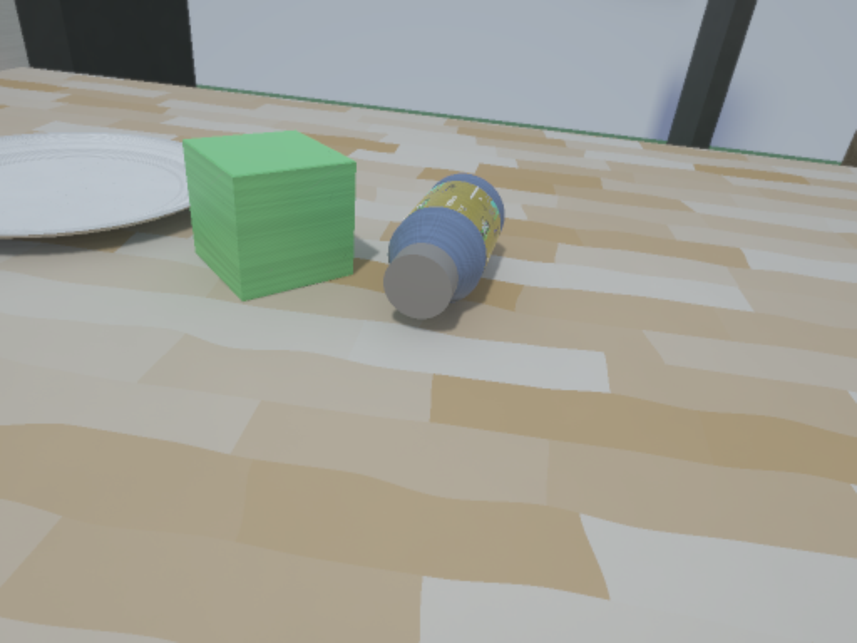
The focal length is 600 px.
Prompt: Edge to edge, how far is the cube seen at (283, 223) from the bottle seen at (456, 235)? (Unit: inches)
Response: 0.8 in.

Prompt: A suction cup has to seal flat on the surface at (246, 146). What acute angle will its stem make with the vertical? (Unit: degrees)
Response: 0°.

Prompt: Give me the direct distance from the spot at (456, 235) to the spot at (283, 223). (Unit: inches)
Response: 3.0 in.

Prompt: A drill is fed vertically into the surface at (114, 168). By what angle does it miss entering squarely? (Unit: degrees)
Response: 0°.

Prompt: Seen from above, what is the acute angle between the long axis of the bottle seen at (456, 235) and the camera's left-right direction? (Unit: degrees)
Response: 75°.

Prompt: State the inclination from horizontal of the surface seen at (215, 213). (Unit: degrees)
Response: 90°.

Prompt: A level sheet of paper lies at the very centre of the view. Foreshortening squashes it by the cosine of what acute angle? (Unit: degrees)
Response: 59°.

